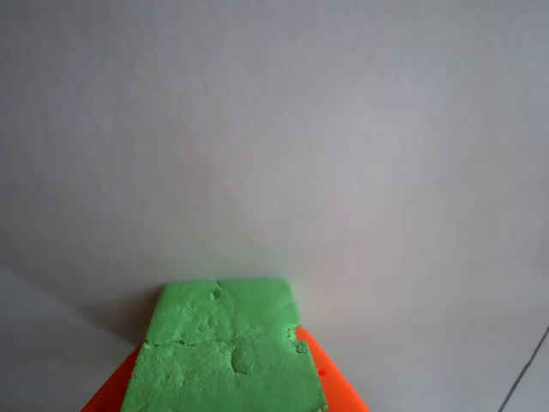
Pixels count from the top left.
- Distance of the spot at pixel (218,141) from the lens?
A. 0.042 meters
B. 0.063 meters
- B. 0.063 meters
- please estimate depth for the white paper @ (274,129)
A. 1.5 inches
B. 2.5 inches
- B. 2.5 inches
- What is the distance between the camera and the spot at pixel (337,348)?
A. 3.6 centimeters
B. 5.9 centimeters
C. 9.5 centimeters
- C. 9.5 centimeters
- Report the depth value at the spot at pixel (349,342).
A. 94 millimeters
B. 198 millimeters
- A. 94 millimeters
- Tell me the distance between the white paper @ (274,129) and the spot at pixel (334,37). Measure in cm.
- 2.0 centimeters
